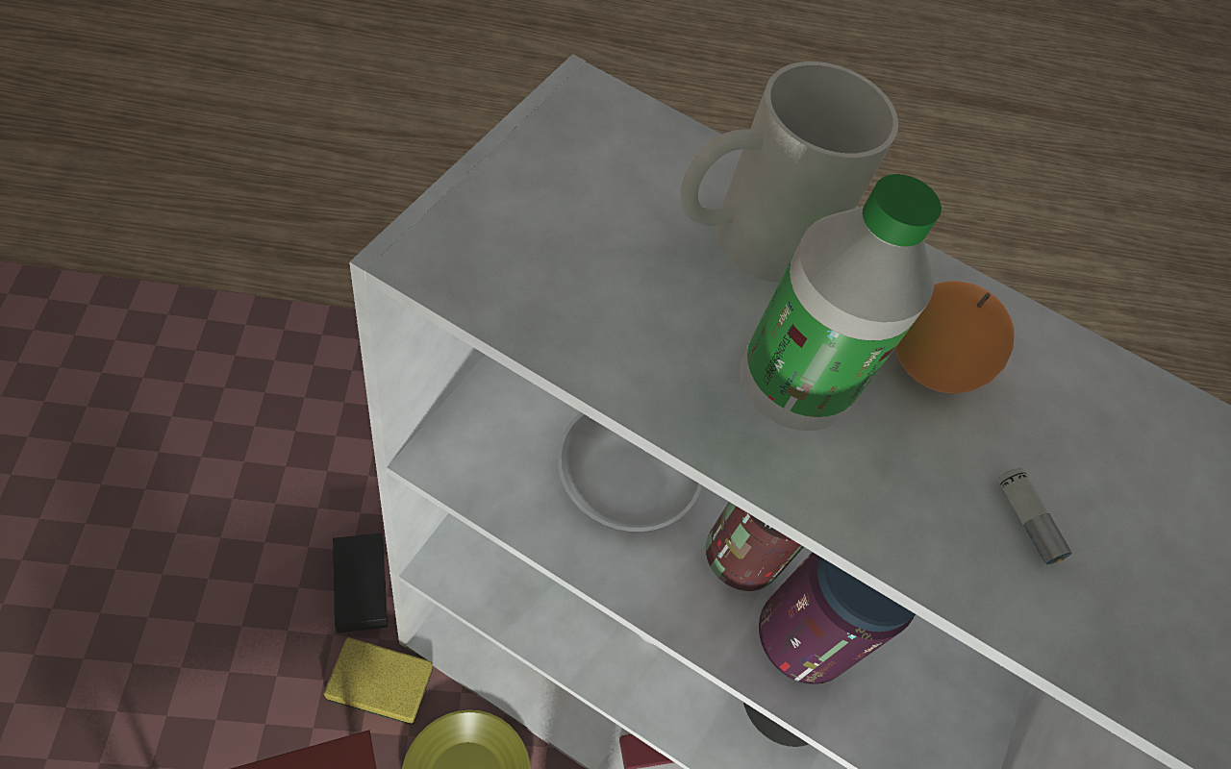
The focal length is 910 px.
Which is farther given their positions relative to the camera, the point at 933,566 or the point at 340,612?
the point at 340,612

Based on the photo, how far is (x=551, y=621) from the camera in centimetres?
90.2

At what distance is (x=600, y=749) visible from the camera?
1.075 metres

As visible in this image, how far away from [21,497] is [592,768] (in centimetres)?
78.3

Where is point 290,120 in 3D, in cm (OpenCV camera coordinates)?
(-92.5, -75.2, 258.1)

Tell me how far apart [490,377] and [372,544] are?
47.8 centimetres

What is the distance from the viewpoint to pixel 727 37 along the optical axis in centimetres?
311.4

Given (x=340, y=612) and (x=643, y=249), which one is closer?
(x=643, y=249)

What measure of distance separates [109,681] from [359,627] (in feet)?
0.917

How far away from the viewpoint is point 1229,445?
1.751 ft

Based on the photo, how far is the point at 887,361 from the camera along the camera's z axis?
1.723 feet

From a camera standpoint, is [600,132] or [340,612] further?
[340,612]

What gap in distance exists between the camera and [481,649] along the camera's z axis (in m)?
1.114

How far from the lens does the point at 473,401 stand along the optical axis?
74.4 centimetres

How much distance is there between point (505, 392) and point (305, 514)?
55.3 centimetres

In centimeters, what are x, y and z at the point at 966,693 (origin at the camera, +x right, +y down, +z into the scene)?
(26.3, 23.2, 68.0)

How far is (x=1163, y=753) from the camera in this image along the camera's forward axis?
0.429 metres
